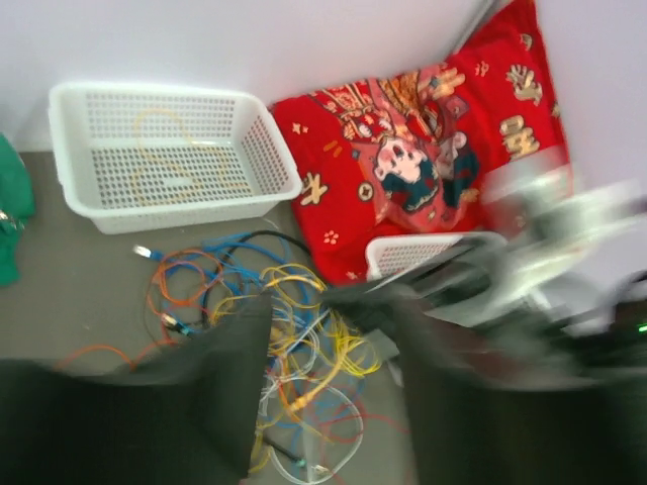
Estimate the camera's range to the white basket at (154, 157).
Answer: The depth is 717 mm.
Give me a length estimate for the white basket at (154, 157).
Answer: I make the white basket at (154, 157) about 352 mm.
